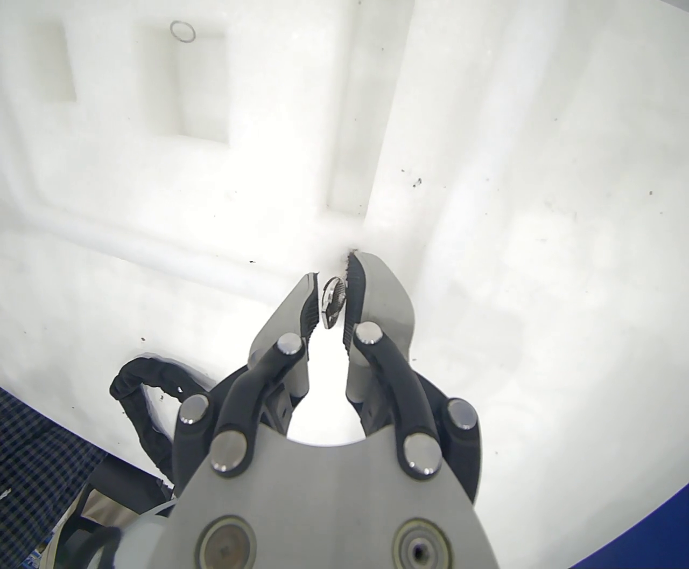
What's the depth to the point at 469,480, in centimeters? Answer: ~5.8 cm
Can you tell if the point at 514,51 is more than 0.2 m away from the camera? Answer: no
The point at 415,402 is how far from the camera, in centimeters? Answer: ~6.7 cm
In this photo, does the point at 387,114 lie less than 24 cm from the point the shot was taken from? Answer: yes
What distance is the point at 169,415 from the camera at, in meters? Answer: ~0.304 m
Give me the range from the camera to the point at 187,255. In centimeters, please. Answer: ~20.8 cm
